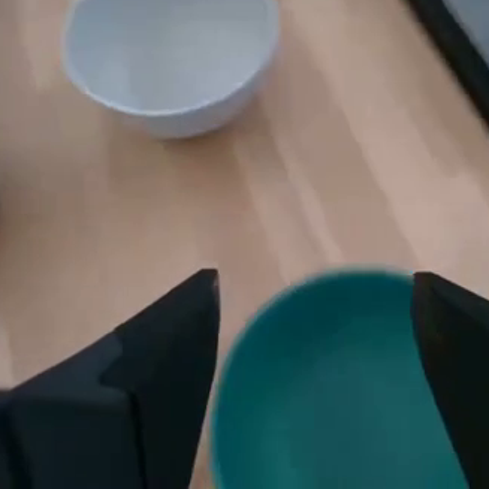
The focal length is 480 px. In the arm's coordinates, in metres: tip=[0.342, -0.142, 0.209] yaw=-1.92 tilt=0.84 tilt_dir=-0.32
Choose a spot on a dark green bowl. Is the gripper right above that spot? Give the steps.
Dark green bowl: pixel (320, 385)
Where the gripper would land: (291, 403)
Gap right in the picture ≈ 0.017 m
Gap up in the picture ≈ 0.011 m
Picture right, in the arm's axes = (cos(yaw), sin(yaw)) = (cos(-1.92), sin(-1.92)) = (-0.342, -0.940)
Picture up, in the arm's axes = (-sin(yaw), cos(yaw)) = (0.940, -0.342)
Move = gap right * picture right + gap up * picture up = 0.017 * (-0.342, -0.940) + 0.011 * (0.940, -0.342) = (0.005, -0.020) m
Target = tip + move = (0.342, -0.142) + (0.005, -0.020) = (0.347, -0.162) m
Distance to move = sqrt(0.005^2 + (-0.020)^2) = 0.021 m
Lined up (within 0.02 m)? 0.021 >= 0.02, so no
